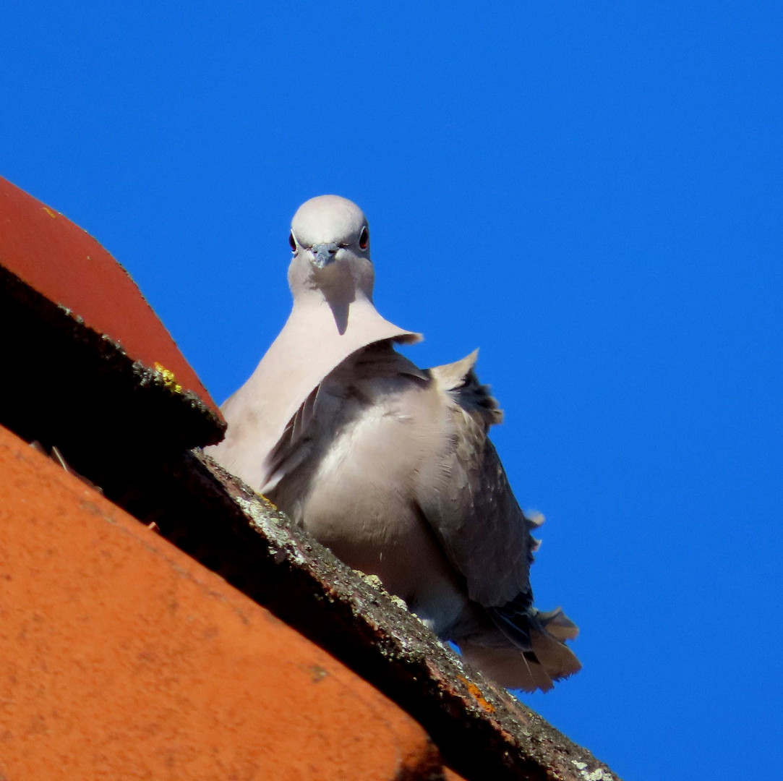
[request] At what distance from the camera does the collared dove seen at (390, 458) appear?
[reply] Somewhere near 81 centimetres.
